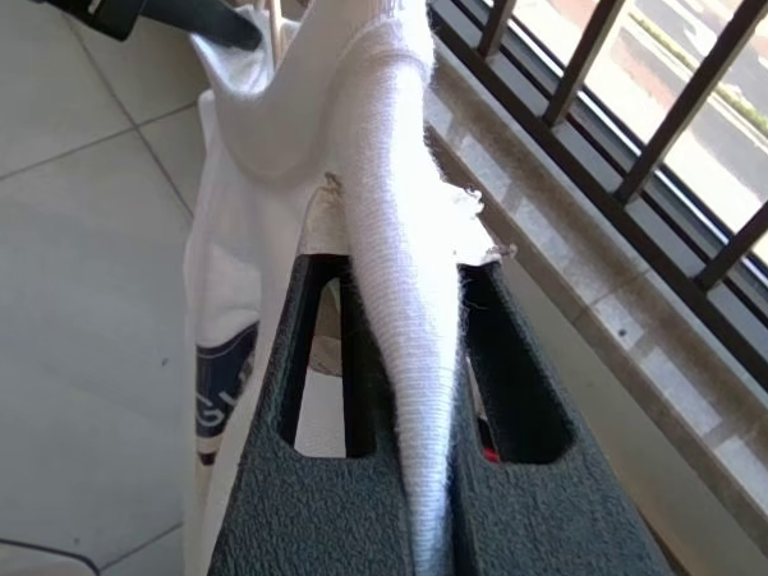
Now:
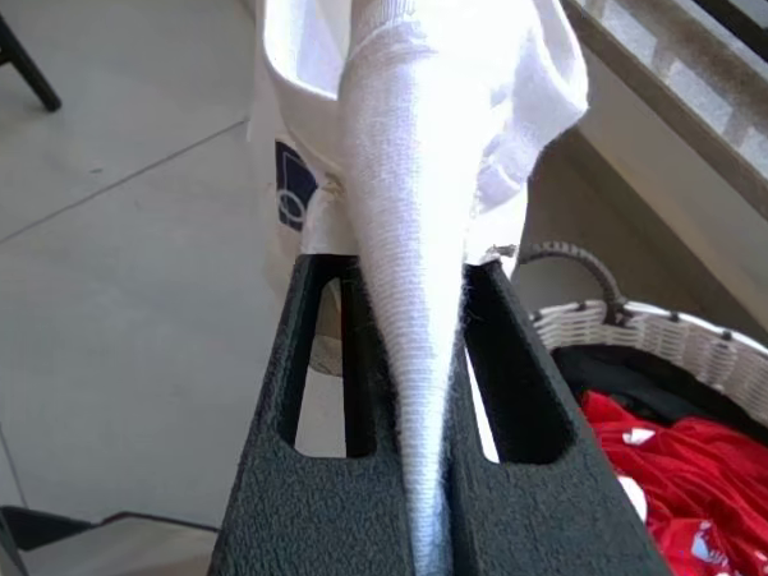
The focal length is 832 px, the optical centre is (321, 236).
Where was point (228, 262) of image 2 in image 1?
[47, 288]
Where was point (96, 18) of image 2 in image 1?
out of view
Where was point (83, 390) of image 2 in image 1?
out of view
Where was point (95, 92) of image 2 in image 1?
out of view
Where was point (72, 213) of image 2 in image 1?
out of view
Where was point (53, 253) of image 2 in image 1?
out of view
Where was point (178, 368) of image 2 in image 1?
out of view
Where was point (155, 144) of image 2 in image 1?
out of view
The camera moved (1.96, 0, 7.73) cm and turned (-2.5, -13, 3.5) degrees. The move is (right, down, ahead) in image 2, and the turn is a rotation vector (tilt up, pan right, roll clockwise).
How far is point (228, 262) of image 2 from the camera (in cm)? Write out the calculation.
In image 1: (47, 288)
Lens distortion: small
Corrected for the turn = (47, 288) rotated by (2.5, 13, -3.5) degrees = (247, 260)
Parallax in x = 247 - 228 = 19 px
Pixels from centre = 247 - 321 = -74 px
Depth = (focal length · move right - pixels from centre · move ahead) / parallax = (832 · 1.96 - (-74) · 7.73) / 19 = (1630.72 - (-572.02)) / 19 = 2202.74 / 19 = 115.9 cm
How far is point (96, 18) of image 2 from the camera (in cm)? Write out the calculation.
In image 1: out of view, so can't triangulate
Depth by eye ≈ 145.4 cm
